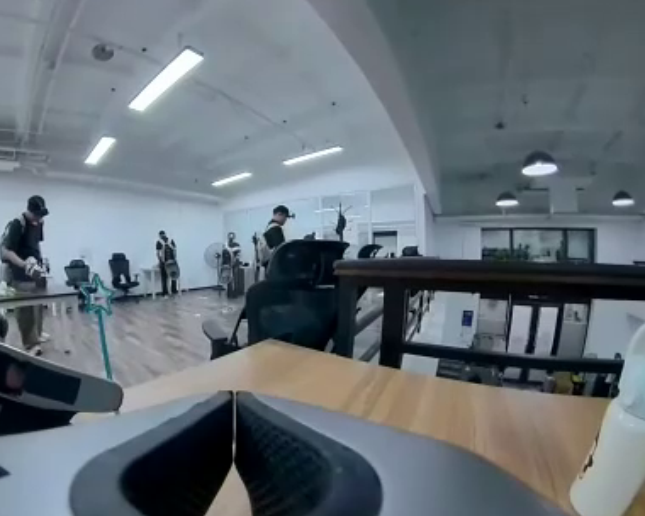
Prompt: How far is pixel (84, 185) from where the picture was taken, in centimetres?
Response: 353 cm.

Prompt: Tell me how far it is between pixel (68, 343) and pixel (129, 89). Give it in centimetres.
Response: 362 cm.

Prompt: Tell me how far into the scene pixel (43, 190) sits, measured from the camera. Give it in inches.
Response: 112 in.

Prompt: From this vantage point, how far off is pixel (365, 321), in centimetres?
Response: 101 cm.

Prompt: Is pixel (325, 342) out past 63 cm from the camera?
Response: Yes.

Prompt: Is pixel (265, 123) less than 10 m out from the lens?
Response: Yes.

